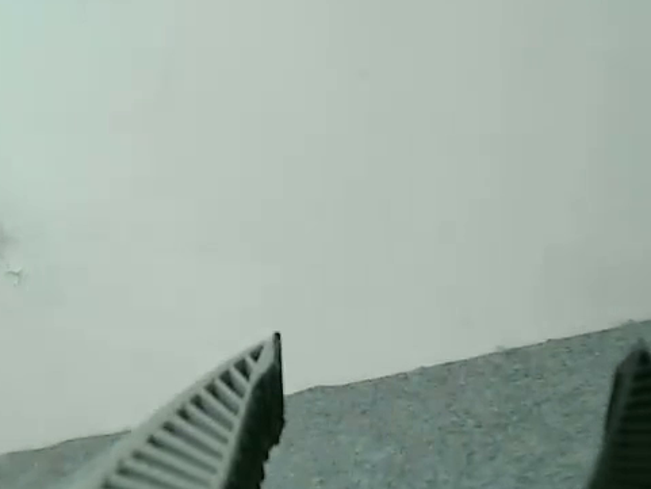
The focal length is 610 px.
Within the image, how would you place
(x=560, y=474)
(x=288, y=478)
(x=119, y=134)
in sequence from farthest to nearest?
1. (x=119, y=134)
2. (x=288, y=478)
3. (x=560, y=474)

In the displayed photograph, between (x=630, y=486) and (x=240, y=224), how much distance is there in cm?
49.5

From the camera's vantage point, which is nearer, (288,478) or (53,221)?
(288,478)

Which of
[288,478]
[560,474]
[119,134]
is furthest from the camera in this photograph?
[119,134]

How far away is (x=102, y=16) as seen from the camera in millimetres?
517

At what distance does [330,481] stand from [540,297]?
25.3cm

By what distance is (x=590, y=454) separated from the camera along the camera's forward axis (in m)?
0.43

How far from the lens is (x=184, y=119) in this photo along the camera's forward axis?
537 millimetres

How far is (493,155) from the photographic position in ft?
1.73

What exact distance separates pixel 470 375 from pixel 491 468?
12.1 centimetres

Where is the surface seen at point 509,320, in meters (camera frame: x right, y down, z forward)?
(0.173, 0.071, 0.569)

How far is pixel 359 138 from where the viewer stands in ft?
1.74

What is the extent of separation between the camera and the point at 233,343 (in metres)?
0.59

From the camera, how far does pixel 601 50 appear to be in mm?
497

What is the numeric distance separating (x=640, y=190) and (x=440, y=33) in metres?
0.22

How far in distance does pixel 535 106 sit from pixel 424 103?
0.09 m

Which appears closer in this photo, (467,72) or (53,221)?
(467,72)

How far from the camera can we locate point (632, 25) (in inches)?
19.28

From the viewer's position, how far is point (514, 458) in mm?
442

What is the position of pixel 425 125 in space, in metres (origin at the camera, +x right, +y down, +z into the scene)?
(0.086, -0.103, 0.524)

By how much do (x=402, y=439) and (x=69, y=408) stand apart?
345mm

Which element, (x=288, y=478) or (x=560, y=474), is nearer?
(x=560, y=474)

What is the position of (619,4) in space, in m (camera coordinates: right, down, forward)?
(0.236, -0.193, 0.486)
